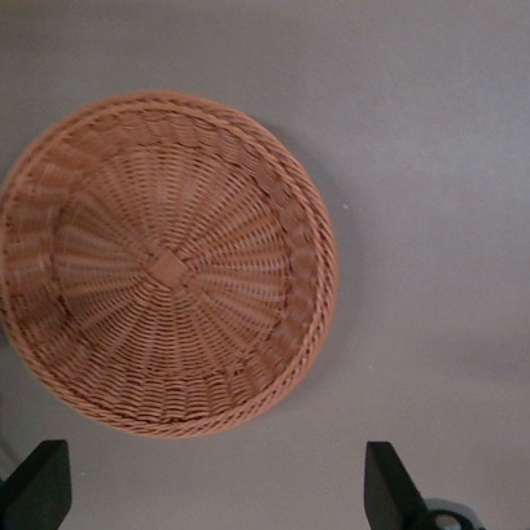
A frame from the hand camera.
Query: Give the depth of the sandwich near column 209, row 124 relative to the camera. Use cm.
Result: no sandwich in view
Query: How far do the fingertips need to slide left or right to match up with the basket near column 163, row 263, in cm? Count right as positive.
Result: -7.2
